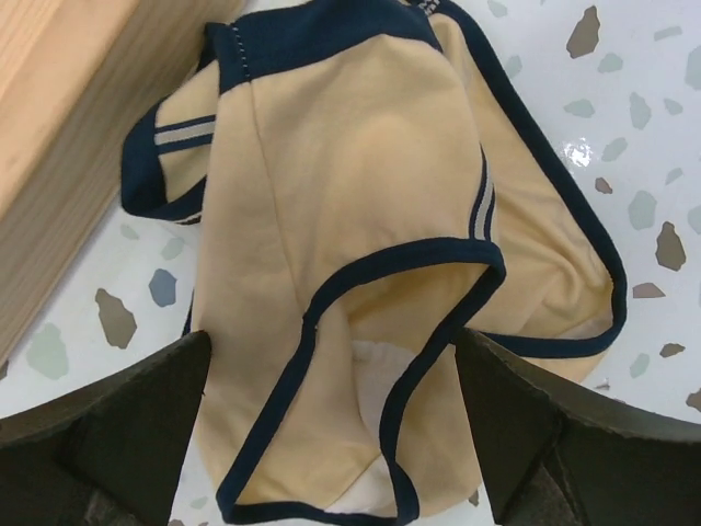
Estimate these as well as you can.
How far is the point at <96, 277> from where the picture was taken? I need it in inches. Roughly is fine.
about 7 in
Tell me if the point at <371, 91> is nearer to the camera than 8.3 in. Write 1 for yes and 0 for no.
1
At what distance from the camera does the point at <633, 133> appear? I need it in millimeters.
about 169 mm
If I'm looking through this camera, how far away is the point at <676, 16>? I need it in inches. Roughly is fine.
about 6 in
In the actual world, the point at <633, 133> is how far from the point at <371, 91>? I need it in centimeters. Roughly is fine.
about 12 cm
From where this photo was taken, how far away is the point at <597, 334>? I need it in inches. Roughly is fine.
about 7 in
